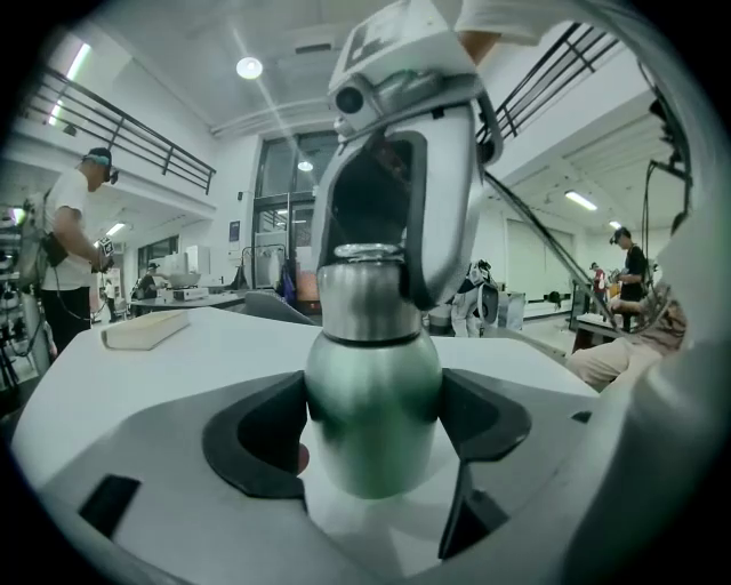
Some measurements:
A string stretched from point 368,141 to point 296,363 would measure 26.9cm.
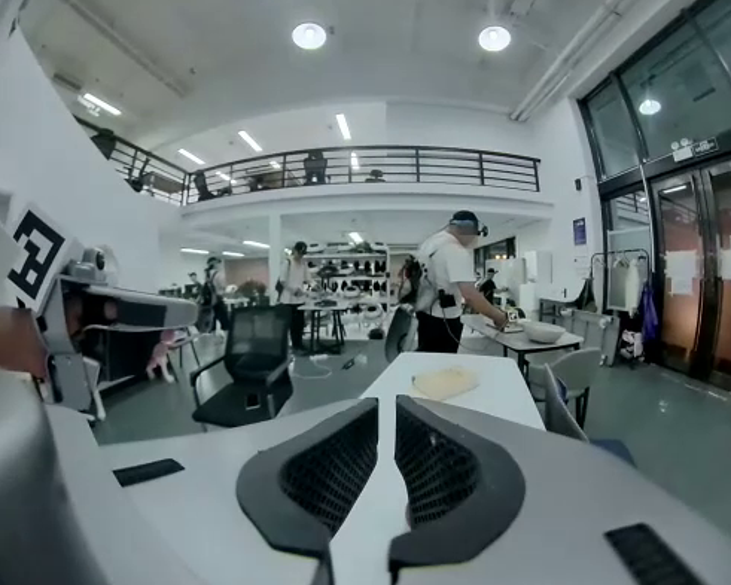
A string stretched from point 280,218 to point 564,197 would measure 508.7cm.
